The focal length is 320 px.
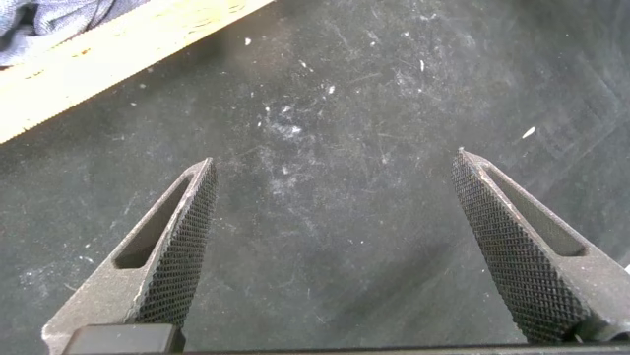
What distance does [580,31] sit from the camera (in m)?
0.382

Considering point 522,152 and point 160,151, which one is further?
point 522,152

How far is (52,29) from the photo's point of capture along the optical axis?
0.774 ft

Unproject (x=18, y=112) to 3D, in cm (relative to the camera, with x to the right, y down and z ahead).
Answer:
(-20.9, -4.6, 22.7)

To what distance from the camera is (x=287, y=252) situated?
27.8 centimetres

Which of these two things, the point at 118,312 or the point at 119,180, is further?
the point at 119,180

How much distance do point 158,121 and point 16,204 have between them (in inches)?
4.81

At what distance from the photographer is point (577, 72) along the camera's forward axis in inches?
14.73

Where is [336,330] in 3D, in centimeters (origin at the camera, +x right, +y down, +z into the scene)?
(2.4, 13.6, 28.0)

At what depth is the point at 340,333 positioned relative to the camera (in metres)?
0.280

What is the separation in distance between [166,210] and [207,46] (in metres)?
0.239

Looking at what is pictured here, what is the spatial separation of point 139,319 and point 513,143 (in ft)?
1.262

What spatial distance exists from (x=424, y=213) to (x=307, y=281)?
132 mm

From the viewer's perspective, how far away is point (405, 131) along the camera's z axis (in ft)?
1.038

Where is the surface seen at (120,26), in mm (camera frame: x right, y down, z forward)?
(-127, -101, 212)

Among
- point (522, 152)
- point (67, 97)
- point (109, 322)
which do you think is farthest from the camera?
point (522, 152)

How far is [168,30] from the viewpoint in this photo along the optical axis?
0.808ft

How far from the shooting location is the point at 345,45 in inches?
12.32

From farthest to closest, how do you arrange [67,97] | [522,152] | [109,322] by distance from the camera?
1. [522,152]
2. [67,97]
3. [109,322]

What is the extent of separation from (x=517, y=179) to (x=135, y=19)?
1.247 feet

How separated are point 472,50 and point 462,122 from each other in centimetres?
8.4

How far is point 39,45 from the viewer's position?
0.780 feet

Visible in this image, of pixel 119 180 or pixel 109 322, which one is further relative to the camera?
pixel 119 180
